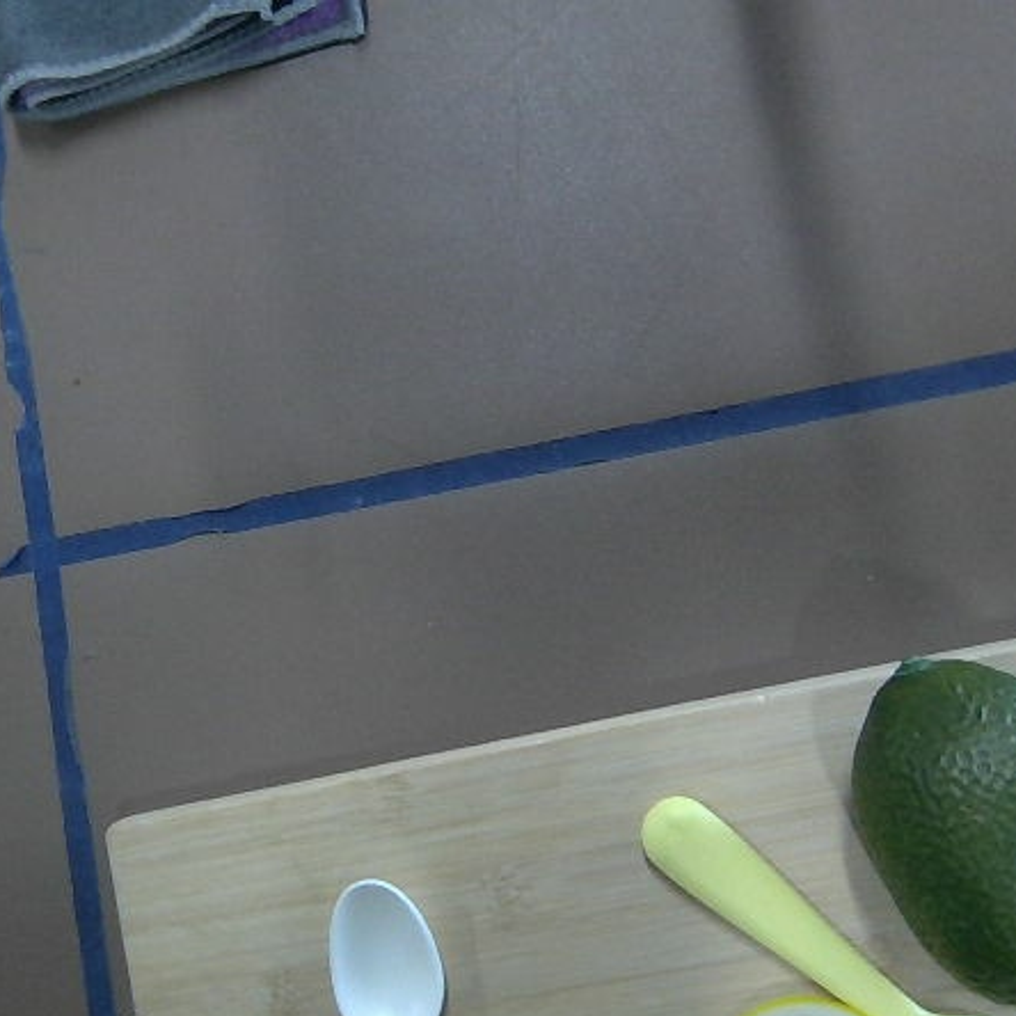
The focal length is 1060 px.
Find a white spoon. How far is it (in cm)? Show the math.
Pixel: (381, 943)
Opposite edges: (335, 988), (442, 988)
Span in pixels = 442 - 335 = 107 px
Actual span ≈ 3.3 cm
Distance = focal length * actual span / span in pixels = 1060 * 3.3 / 107 = 32.7 cm
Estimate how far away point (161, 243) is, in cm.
36.8
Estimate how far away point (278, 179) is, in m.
0.36
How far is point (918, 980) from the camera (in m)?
0.30
